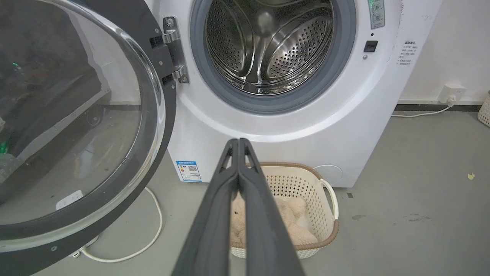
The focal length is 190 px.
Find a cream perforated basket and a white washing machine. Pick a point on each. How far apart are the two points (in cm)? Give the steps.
Cream perforated basket: at (295, 181), depth ≈ 59.2 cm
White washing machine: at (344, 43), depth ≈ 37.5 cm
Offset across the image ≈ 33.8 cm
Depth offset = 59.2 - 37.5 = 21.7 cm
Distance = √(offset across the image² + depth offset²) = √(33.8² + 21.7²) = 40.2 cm
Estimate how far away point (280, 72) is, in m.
0.73
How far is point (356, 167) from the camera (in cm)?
57.0
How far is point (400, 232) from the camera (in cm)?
54.1
